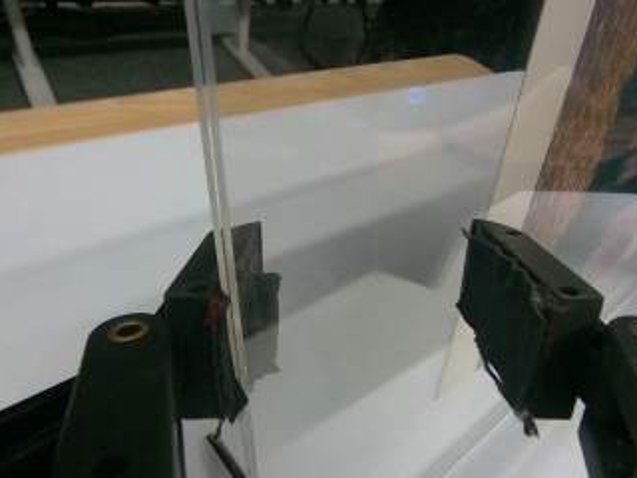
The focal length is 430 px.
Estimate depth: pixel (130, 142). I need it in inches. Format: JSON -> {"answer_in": 12.3}
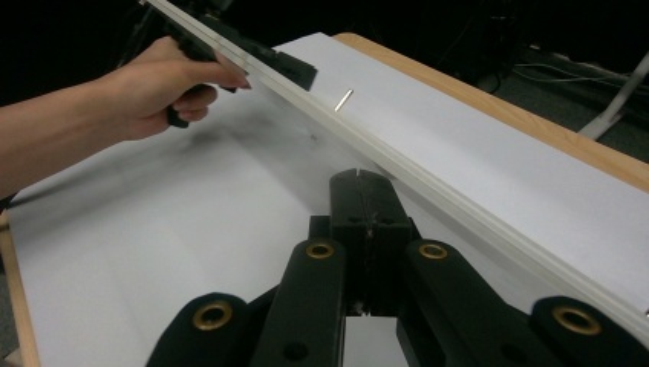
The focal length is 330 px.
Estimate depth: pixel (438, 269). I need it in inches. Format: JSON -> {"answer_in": 2.6}
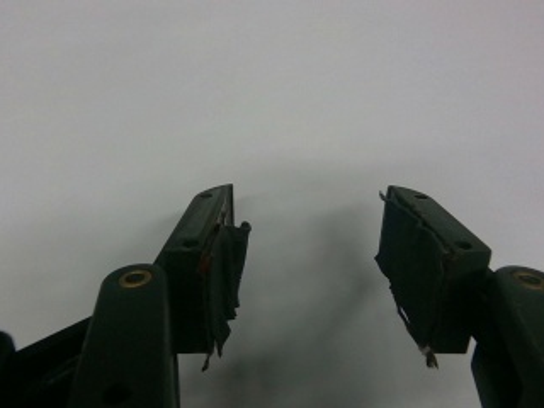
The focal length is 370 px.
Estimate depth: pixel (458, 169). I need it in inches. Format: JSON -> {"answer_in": 5.2}
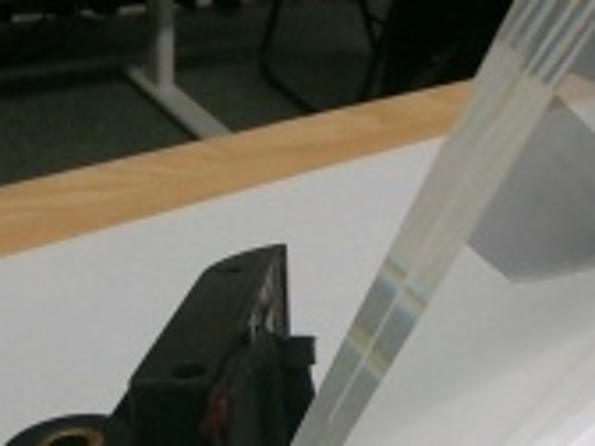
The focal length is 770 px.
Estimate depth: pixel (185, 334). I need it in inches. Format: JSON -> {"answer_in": 3.3}
